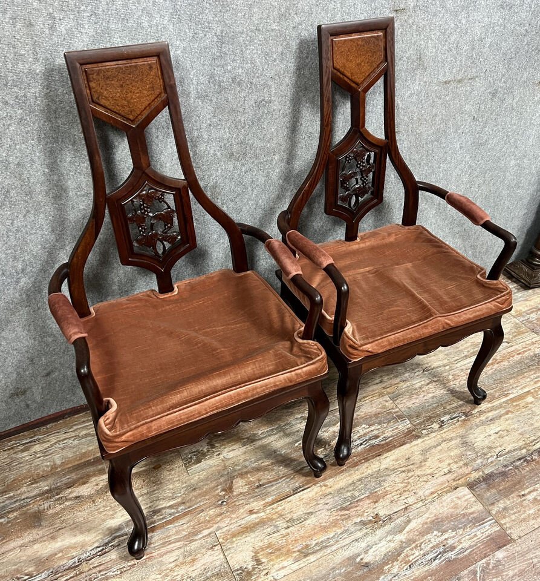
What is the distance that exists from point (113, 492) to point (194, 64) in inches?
46.8

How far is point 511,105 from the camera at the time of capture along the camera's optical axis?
203 centimetres

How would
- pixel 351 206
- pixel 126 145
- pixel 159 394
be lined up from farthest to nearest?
1. pixel 351 206
2. pixel 126 145
3. pixel 159 394

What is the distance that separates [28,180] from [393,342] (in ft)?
3.74

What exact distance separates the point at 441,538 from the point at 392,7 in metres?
1.65

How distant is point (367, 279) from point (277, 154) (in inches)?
20.6

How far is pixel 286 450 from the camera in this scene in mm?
1733

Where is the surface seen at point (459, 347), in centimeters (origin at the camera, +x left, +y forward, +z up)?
(-81, 215, -25)

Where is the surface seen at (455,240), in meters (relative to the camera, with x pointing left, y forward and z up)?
(-0.87, 2.33, 0.23)

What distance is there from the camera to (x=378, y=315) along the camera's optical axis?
4.93 feet

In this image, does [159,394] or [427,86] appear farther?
[427,86]

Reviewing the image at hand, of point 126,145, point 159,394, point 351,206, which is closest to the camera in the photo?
point 159,394

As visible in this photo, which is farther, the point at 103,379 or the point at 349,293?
the point at 349,293

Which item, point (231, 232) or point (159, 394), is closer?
point (159, 394)

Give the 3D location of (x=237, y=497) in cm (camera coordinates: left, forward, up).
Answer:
(10, 160, -66)

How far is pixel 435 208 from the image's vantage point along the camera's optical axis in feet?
7.12

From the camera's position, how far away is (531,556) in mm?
1439

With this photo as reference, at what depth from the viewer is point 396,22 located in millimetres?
1637

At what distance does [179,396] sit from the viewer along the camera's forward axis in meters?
1.24

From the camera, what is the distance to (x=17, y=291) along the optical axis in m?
1.57

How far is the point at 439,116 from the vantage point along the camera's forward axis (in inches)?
75.4

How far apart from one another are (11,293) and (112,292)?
1.03ft

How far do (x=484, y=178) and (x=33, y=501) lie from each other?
214cm
